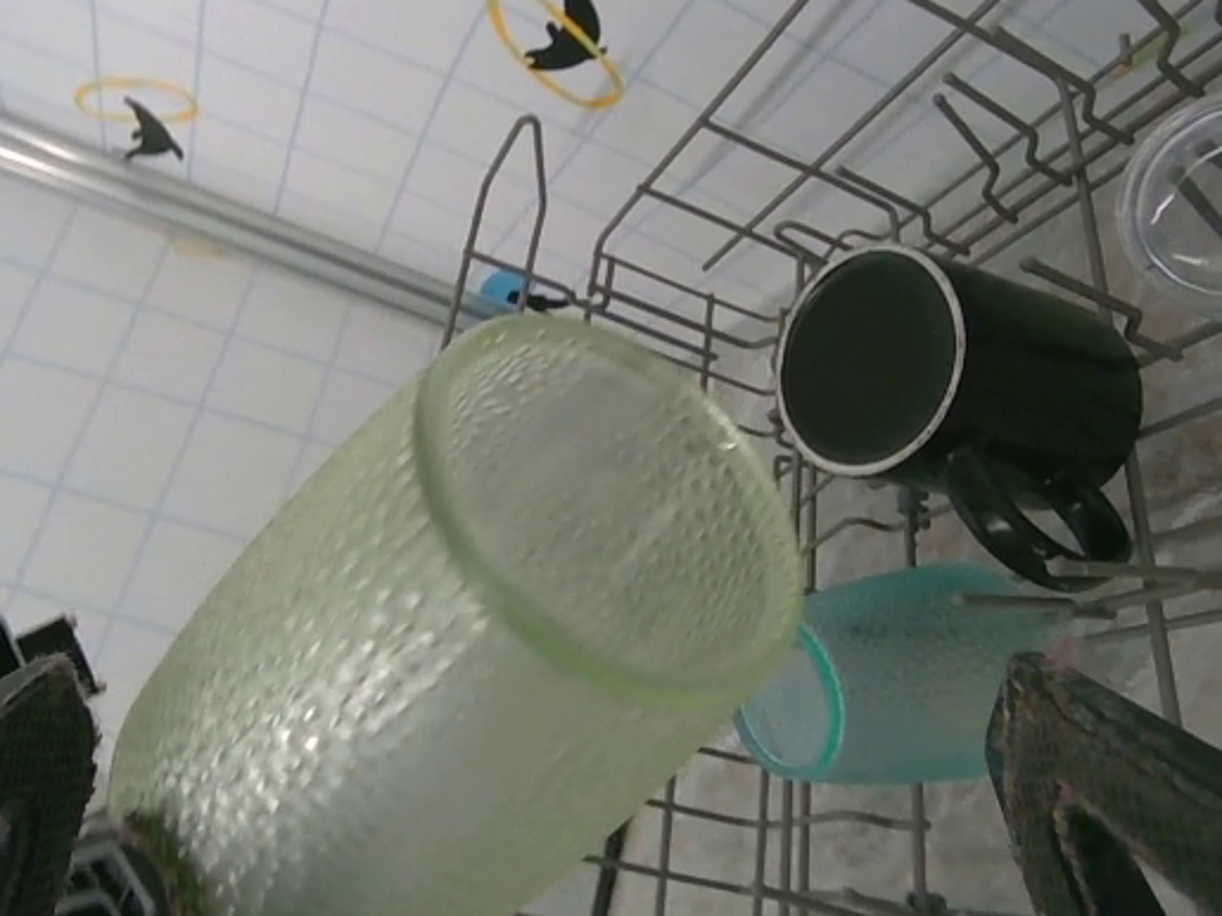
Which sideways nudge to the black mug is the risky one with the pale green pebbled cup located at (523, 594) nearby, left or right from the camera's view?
left
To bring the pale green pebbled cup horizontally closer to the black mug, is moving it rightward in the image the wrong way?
no
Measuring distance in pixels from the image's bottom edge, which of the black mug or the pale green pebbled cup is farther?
the black mug
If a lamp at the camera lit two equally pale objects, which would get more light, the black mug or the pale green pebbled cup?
the pale green pebbled cup
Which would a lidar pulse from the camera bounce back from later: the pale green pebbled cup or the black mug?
the black mug
